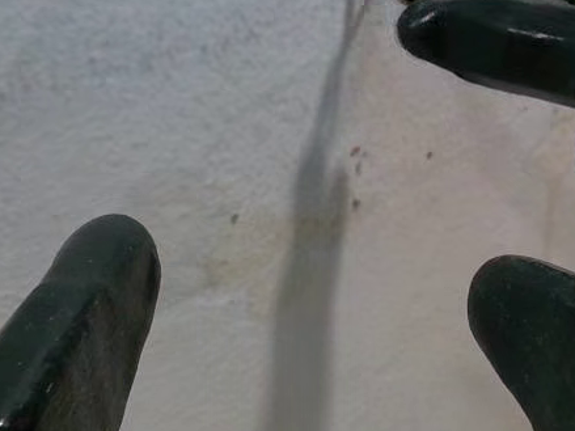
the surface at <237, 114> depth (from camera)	0.209m.
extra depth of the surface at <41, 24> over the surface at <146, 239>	0.065m.
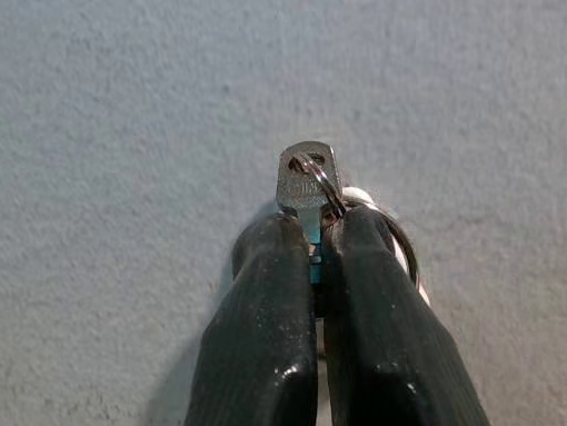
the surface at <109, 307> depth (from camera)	0.136m.
